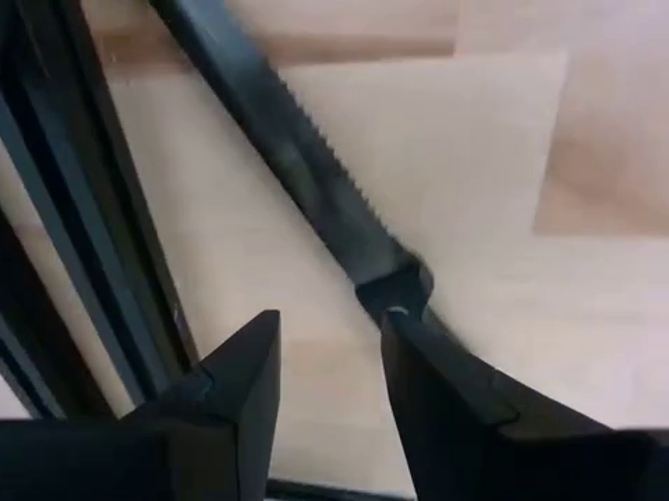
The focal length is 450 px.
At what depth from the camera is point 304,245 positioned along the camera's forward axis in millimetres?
129

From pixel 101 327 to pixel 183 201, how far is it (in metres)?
0.049

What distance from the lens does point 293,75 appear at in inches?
4.01

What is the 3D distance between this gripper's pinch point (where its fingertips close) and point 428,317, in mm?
37

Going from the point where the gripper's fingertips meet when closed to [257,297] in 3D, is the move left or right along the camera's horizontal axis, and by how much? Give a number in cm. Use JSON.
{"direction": "left", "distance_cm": 2.5}

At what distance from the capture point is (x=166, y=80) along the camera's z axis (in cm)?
10.5

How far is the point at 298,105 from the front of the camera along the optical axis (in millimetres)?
104

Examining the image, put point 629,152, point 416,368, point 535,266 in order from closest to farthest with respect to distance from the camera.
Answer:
point 416,368 → point 629,152 → point 535,266

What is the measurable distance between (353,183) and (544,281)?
6.0cm

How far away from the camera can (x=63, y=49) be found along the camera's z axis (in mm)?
94

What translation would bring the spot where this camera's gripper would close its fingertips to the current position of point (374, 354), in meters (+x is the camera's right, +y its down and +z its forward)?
(0.013, 0.015, 0.044)

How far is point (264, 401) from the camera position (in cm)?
8.3

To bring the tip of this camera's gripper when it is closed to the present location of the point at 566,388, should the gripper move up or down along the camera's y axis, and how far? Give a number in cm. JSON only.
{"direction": "down", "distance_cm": 2.5}

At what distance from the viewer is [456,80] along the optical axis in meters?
0.099

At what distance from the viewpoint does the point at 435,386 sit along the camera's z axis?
75 mm

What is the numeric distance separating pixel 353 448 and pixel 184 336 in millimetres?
90

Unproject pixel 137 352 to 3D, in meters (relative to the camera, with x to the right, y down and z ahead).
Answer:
(-0.064, 0.033, 0.140)

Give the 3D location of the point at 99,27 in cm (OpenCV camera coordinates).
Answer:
(-5.4, -5.2, 9.9)

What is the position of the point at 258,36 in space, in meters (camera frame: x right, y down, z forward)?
(-0.017, -0.047, 0.098)

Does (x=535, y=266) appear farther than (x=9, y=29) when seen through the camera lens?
Yes

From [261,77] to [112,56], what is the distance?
0.038 m

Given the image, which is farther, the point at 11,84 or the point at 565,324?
the point at 565,324

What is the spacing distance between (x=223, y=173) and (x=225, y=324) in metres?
0.060

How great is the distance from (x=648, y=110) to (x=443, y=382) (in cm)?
7.4

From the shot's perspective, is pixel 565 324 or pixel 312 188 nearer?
pixel 312 188

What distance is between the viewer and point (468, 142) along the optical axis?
10.7cm

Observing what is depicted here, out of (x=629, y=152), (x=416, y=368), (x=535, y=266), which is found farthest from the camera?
(x=535, y=266)
